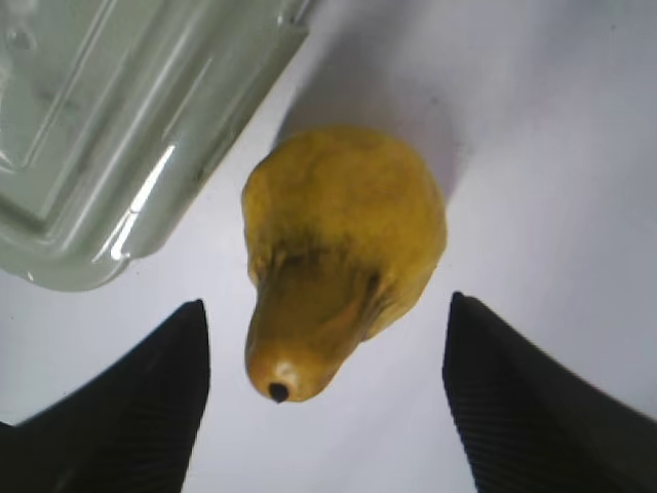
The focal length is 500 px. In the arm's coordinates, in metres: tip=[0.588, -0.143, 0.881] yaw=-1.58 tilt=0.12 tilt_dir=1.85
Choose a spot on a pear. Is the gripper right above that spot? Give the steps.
Pear: at (349, 226)
Going straight down, the gripper lands at: (326, 330)
Error right in the picture ≈ 0.004 m
Error up in the picture ≈ 0.017 m
Picture right, in the arm's axes = (cos(yaw), sin(yaw)) = (cos(-1.58), sin(-1.58)) = (-0.009, -1.000)
Picture up, in the arm's axes = (-sin(yaw), cos(yaw)) = (1.000, -0.009)
Move = error right × picture right + error up × picture up = 0.004 × (-0.009, -1.000) + 0.017 × (1.000, -0.009) = (0.017, -0.004) m
Target = tip + move = (0.588, -0.143) + (0.017, -0.004) = (0.605, -0.147) m
Length of the move = √(0.017² + (-0.004)²) = 0.017 m
Lined up (within 0.02 m)? 0.017 < 0.02, so yes
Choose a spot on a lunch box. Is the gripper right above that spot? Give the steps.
Lunch box: at (113, 133)
Going straight down, the gripper lands at: (326, 330)
Error right in the picture ≈ -0.059 m
Error up in the picture ≈ 0.039 m
Picture right, in the arm's axes = (cos(yaw), sin(yaw)) = (cos(-1.58), sin(-1.58)) = (-0.009, -1.000)
Picture up, in the arm's axes = (-sin(yaw), cos(yaw)) = (1.000, -0.009)
Move = error right × picture right + error up × picture up = -0.059 × (-0.009, -1.000) + 0.039 × (1.000, -0.009) = (0.040, 0.059) m
Target = tip + move = (0.588, -0.143) + (0.040, 0.059) = (0.628, -0.084) m
Length of the move = √(0.040² + 0.059²) = 0.071 m
Lined up (within 0.02 m)? 0.071 ≥ 0.02, so no
